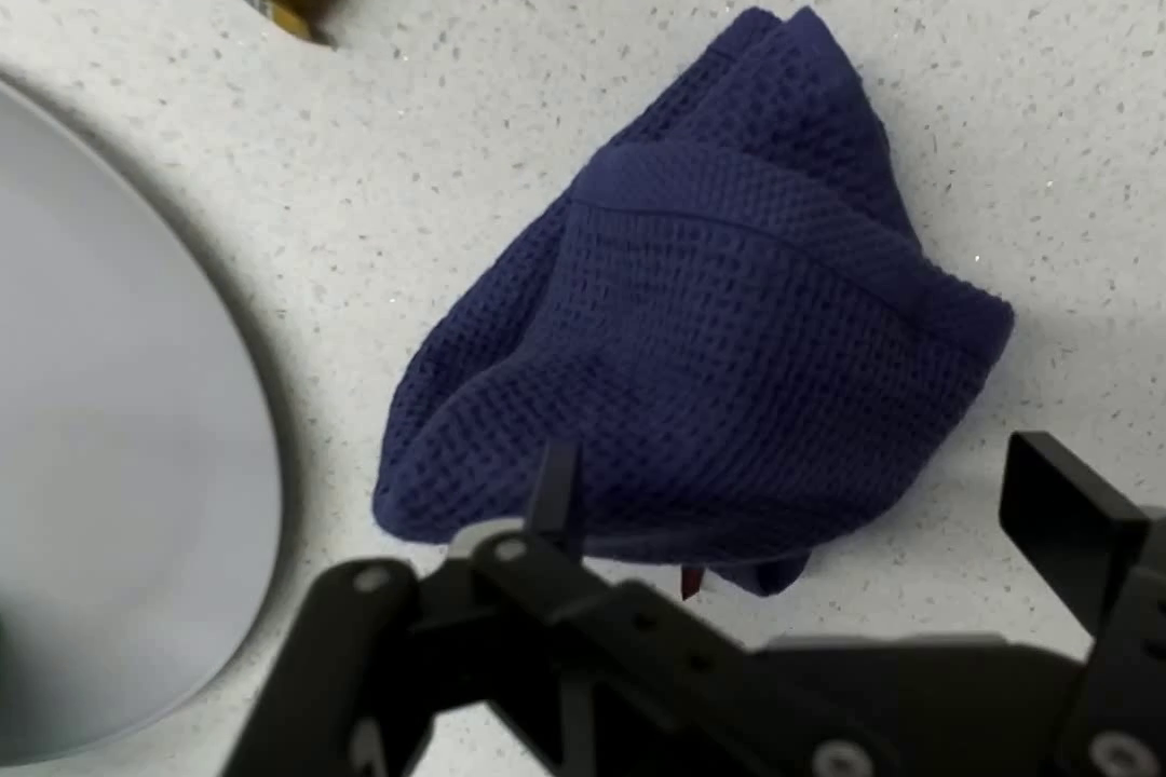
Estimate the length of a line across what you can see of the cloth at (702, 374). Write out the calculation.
Physical span ≈ 12.5 cm
Edge pixels: (543, 215), (855, 527)
Apparent span = √((855 - 543)² + (527 - 215)²) = 441 px
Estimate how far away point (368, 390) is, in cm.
26.4
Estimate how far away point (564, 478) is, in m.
0.142
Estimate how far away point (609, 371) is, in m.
0.199
